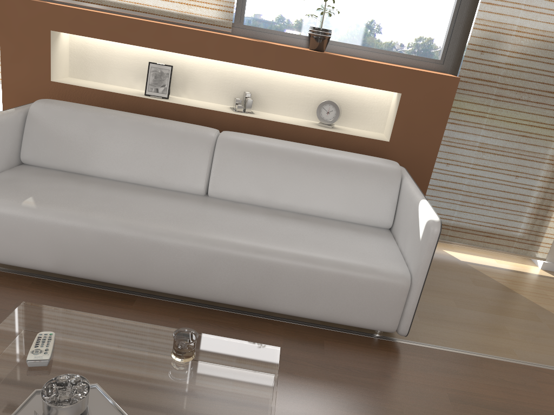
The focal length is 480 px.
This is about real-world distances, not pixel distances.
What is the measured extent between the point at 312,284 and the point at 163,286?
27.1 inches

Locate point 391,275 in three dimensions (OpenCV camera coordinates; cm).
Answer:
(51, 31, 216)

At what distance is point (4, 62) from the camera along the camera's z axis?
10.2 feet

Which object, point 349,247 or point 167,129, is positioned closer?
point 349,247

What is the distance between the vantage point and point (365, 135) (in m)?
3.20

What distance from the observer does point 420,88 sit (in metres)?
3.00

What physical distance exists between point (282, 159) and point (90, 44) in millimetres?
1682

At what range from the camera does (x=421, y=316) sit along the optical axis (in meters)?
2.58

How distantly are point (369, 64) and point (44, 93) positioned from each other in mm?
2116

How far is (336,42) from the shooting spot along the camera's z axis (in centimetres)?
324

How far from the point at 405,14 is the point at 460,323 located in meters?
2.00

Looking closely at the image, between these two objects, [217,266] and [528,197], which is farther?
[528,197]

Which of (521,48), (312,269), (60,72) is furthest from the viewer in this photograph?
(60,72)

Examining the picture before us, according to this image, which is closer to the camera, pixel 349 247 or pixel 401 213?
pixel 349 247

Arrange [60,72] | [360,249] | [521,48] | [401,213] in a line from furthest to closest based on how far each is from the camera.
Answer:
[60,72] > [521,48] > [401,213] > [360,249]

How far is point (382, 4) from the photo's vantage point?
3165mm

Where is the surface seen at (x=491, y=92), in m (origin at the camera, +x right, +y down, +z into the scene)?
(1.37, -0.74, 3.06)

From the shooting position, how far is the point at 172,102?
10.3 feet

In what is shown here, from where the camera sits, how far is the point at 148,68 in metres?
3.18

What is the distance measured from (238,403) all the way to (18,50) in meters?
2.78

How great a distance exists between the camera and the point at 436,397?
200 cm

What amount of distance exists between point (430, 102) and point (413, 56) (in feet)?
1.38

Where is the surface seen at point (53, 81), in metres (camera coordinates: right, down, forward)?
(-1.46, -0.82, 3.13)
